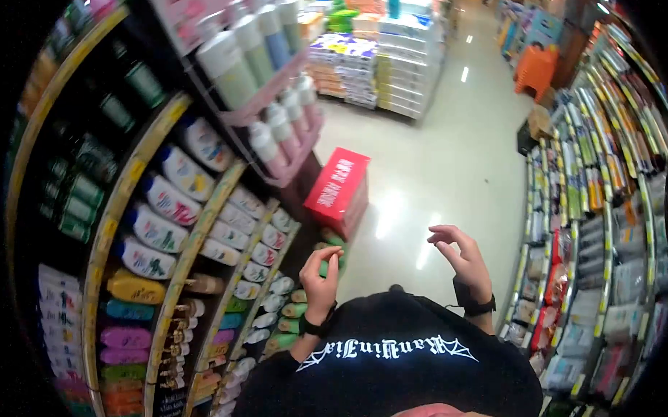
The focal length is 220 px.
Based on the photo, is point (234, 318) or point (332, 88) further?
point (332, 88)

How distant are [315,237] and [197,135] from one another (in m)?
0.912

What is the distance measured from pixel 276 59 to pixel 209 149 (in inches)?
11.20

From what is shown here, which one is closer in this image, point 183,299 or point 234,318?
point 183,299

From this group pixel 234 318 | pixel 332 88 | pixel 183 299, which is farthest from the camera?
pixel 332 88

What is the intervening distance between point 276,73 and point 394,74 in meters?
1.308

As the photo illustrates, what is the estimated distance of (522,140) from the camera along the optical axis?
1.429 meters

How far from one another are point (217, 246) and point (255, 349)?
986 millimetres

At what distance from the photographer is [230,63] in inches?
12.99

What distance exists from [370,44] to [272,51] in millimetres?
1373

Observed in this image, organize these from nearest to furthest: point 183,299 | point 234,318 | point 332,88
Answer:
point 183,299, point 234,318, point 332,88

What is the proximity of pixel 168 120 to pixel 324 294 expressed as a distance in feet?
1.474

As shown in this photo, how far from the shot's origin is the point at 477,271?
29.5 cm

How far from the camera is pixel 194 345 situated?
65.6cm

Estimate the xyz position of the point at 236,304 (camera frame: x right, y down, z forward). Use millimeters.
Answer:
(-466, 450, 908)

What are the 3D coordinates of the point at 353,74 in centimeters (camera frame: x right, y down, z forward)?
(14.7, -107.0, 153.1)

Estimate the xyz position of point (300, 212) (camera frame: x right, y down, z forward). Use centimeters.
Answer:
(-17.1, 2.1, 113.2)

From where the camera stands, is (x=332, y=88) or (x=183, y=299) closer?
(x=183, y=299)

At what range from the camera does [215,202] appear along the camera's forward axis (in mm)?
575

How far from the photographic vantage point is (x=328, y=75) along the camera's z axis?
1635mm

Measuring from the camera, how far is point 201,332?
0.680 m

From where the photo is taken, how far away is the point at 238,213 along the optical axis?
2.321 feet

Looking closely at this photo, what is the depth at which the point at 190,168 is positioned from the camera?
47.6 cm
